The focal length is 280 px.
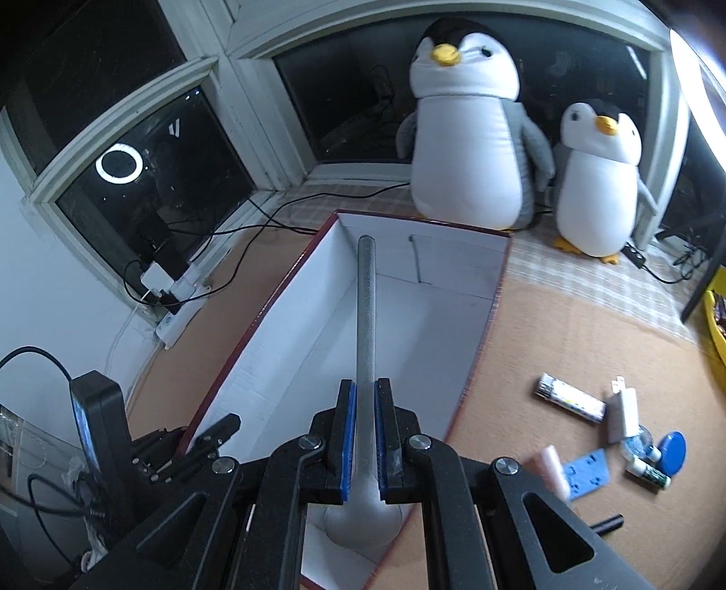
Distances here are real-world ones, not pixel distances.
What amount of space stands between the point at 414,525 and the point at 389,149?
58.2 cm

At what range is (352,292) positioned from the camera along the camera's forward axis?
359 mm

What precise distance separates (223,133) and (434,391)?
2.070ft

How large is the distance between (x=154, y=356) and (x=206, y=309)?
0.142 m

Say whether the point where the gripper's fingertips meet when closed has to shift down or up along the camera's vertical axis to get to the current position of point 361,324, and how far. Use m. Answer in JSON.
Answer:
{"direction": "up", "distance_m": 0.032}

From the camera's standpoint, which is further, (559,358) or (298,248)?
(298,248)

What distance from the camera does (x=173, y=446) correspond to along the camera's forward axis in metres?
0.191

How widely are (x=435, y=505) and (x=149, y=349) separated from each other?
0.545m

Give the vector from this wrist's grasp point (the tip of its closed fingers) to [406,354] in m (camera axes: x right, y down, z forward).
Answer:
(0.044, 0.005, 0.164)

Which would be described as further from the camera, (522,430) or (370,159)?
(370,159)

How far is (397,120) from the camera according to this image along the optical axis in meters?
0.411

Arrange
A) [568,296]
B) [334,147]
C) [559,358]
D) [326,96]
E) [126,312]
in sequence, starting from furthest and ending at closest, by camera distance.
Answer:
[334,147]
[326,96]
[126,312]
[568,296]
[559,358]

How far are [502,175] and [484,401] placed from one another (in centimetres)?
25.6

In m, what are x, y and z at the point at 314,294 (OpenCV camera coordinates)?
(-0.054, -0.023, 0.302)

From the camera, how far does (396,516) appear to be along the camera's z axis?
106 millimetres

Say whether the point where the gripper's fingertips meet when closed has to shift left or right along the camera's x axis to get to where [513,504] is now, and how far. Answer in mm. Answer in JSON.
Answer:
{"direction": "right", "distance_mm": 34}

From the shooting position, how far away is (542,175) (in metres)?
0.272

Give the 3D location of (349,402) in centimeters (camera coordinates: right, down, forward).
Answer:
(-0.6, 3.3, 10.1)

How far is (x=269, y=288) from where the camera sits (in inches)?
16.23

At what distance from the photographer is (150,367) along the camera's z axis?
39.8cm

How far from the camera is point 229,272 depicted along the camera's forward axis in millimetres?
471

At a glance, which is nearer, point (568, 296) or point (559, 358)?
point (559, 358)

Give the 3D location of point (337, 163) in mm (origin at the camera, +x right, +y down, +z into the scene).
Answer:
(-59, -336, 554)

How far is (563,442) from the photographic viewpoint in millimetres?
195

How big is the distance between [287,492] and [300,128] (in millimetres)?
642

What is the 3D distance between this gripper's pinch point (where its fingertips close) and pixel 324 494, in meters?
0.068

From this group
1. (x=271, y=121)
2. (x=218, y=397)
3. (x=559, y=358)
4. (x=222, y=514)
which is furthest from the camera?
(x=271, y=121)
